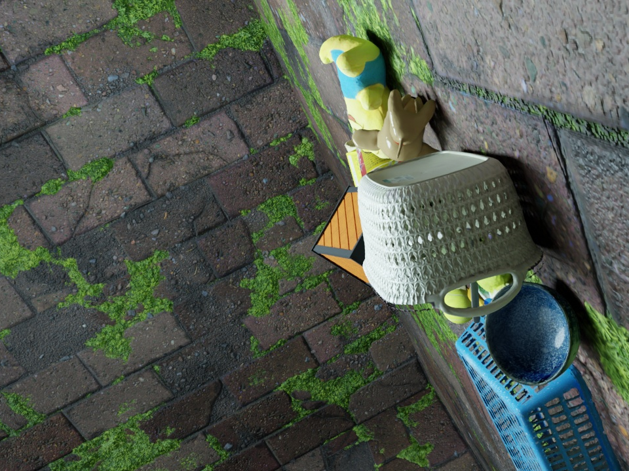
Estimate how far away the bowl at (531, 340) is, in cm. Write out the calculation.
Endpoints: (498, 367), (569, 306)
Real size ≈ 10.6 cm
Size in pixels = sqrt((569 - 498)^2 + (367 - 306)^2) = 94 px
Focal length ≈ 600 px
Depth = focal length * real size / size in pixels = 600 * 10.6 / 94 = 67.7 cm
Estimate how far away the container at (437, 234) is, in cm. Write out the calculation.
Endpoints: (365, 252), (542, 253)
Real size ≈ 20.5 cm
Size in pixels = sqrt((542 - 365)^2 + (253 - 252)^2) = 177 px
Depth = focal length * real size / size in pixels = 600 * 20.5 / 177 = 69.5 cm
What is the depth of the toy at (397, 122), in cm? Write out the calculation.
Endpoints: (354, 146), (430, 146)
Real size ≈ 10.2 cm
Size in pixels = 430 - 354 = 76 px
Depth = focal length * real size / size in pixels = 600 * 10.2 / 76 = 80.5 cm
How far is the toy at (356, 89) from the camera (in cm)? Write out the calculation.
Endpoints: (337, 35), (379, 130)
Real size ≈ 16.4 cm
Size in pixels = sqrt((379 - 337)^2 + (130 - 35)^2) = 104 px
Depth = focal length * real size / size in pixels = 600 * 16.4 / 104 = 94.6 cm
